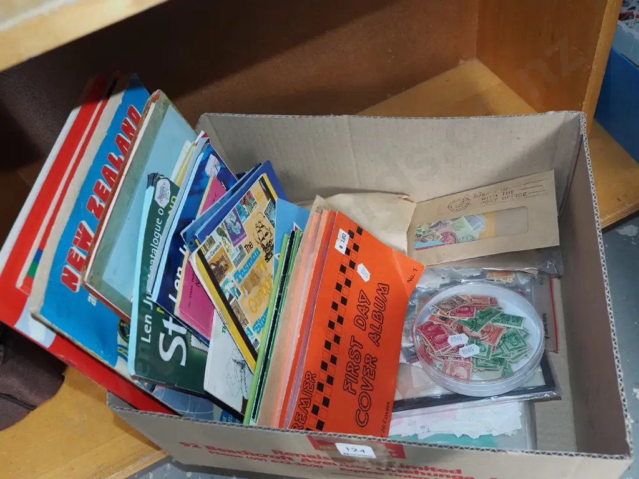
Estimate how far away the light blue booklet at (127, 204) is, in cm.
59.3
